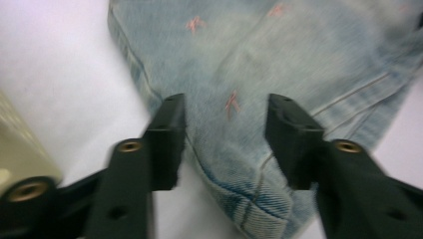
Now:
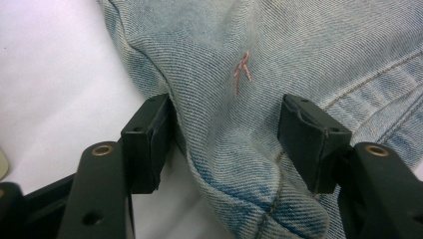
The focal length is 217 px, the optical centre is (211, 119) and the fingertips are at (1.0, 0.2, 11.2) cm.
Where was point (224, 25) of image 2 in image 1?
[218, 74]
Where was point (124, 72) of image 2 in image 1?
[144, 108]
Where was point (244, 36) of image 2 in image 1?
[232, 81]
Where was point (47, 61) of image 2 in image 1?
[85, 100]
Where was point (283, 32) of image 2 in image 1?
[261, 77]
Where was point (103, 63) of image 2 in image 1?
[127, 100]
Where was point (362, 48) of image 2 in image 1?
[316, 87]
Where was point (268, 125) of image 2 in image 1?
[255, 141]
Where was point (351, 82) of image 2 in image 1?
[310, 111]
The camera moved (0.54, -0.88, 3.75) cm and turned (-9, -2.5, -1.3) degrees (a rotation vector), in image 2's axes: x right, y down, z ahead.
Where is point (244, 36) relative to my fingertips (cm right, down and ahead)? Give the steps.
Same point in image 1: (232, 81)
Lens distortion: small
Without the rotation = (232, 81) rotated by (9, 2.5, 1.3) degrees = (244, 45)
Disparity in y = 45 − 36 = 9 px, too small to triangulate
Depth ≈ 10.7 cm
Right of the camera = (x − centre x) × depth / focal length = (244 − 211) × 10.7 / 217 = 1.6 cm
Down from the camera = (y − centre y) × depth / focal length = (36 − 119) × 10.7 / 217 = -4.1 cm
From the fingertips = (right, down, depth) − fingertips = (1.6, -4.1, 10.7) − (1.0, 0.2, 11.2) = (0.6, -4.3, -0.5) cm
Would the fingertips close on that exact spot? no
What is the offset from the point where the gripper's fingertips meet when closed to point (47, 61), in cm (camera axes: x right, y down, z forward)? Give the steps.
Same point in image 1: (85, 100)
Lens distortion: small
Without the rotation = (85, 100) rotated by (9, 2.5, 1.3) degrees = (95, 63)
Disparity in x = 95 − 47 = 48 px
Pixels from centre = 95 − 211 = -116 px
Depth = (focal length × move right − pixels from centre × move ahead) / disparity = (217 × 0.54 − (-116) × 3.75) / 48 = (117.18 − (-435)) / 48 = 552.18 / 48 = 11.5 cm
Right of the camera = (x − centre x) × depth / focal length = (47 − 211) × 11.5 / 217 = -8.7 cm
Down from the camera = (y − centre y) × depth / focal length = (61 − 119) × 11.5 / 217 = -3.1 cm
From the fingertips = (right, down, depth) − fingertips = (-8.7, -3.1, 11.5) − (1.0, 0.2, 11.2) = (-9.7, -3.3, 0.3) cm
Would the fingertips close on that exact spot? no
